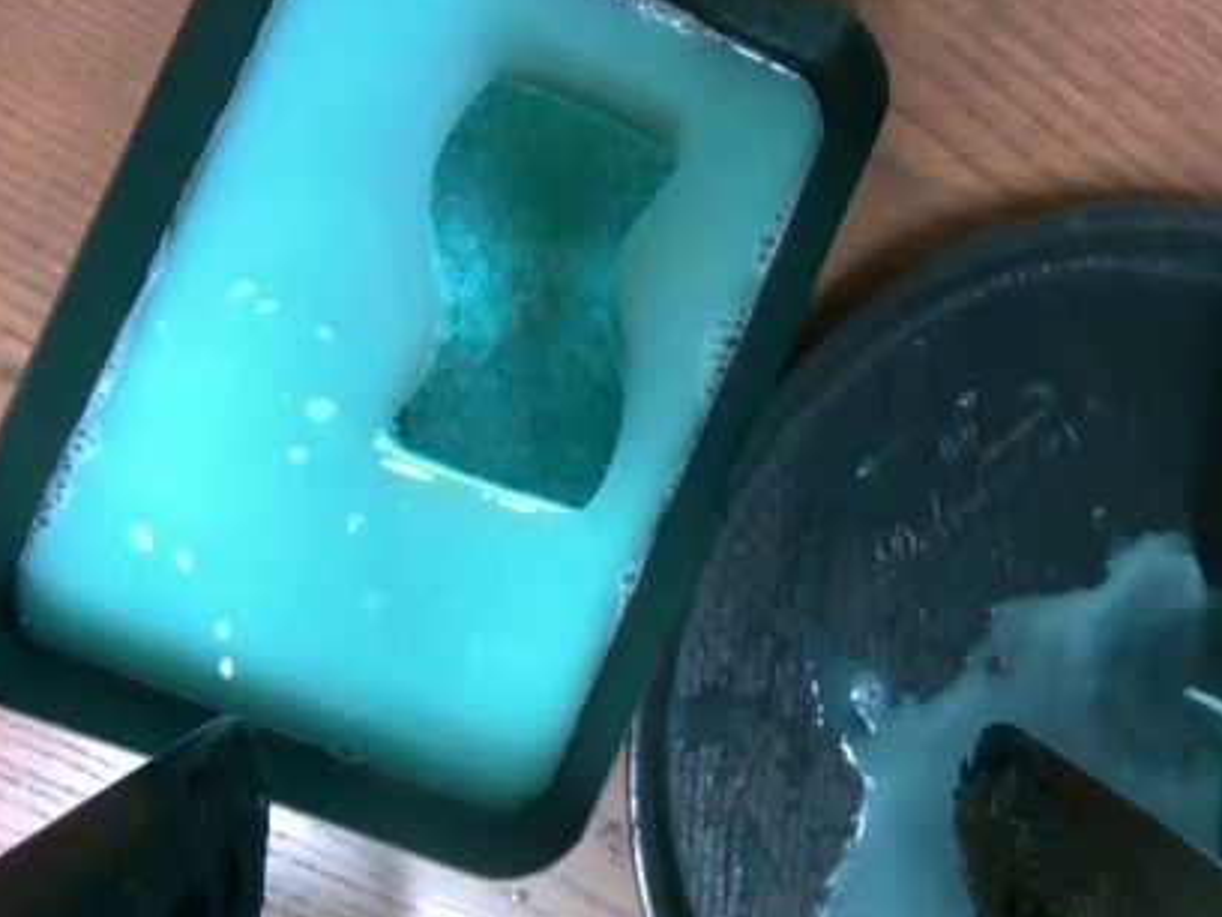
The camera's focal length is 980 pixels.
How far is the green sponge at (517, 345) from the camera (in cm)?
28.6
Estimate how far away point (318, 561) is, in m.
0.297
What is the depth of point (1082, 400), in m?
0.336
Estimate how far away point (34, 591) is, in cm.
28.1
